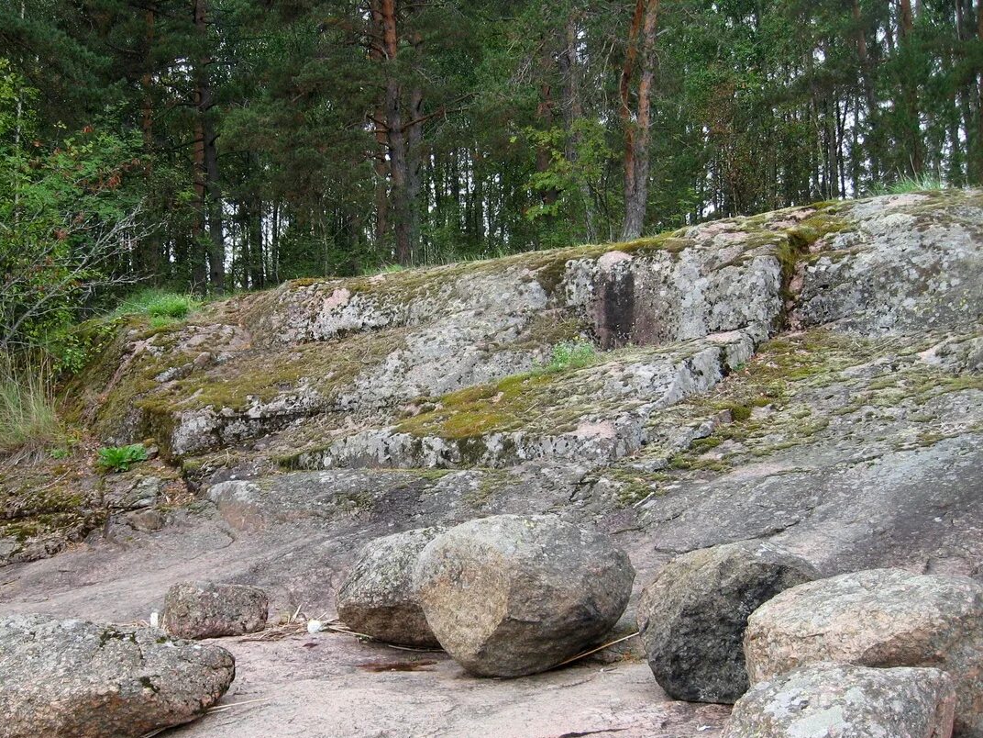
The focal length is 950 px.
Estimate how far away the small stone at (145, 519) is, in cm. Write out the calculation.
Endpoints: (128, 523), (165, 517)
Actual span: about 28.6 cm
Span in the image = sqrt((165 - 128)^2 + (523 - 517)^2) = 37 px
Distance from the camera = focal length * actual span / span in the image = 950 * 28.6 / 37 = 734.3 cm
